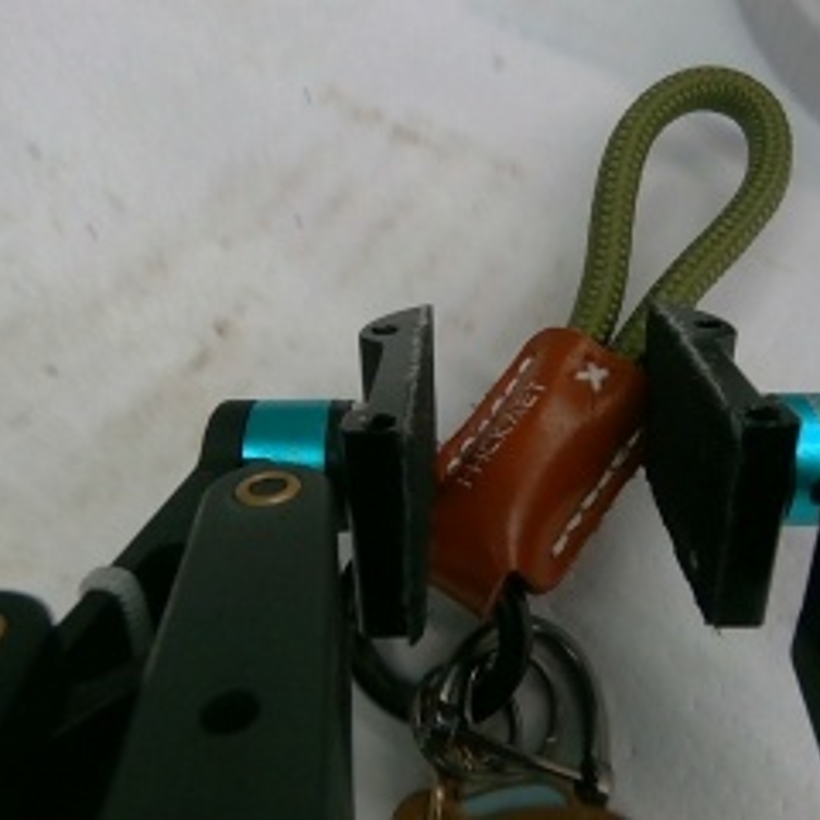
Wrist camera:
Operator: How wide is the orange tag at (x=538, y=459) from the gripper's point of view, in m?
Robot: 0.022m.
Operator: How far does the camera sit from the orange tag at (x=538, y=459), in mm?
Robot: 94mm.
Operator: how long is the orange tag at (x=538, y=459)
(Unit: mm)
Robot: 38mm.
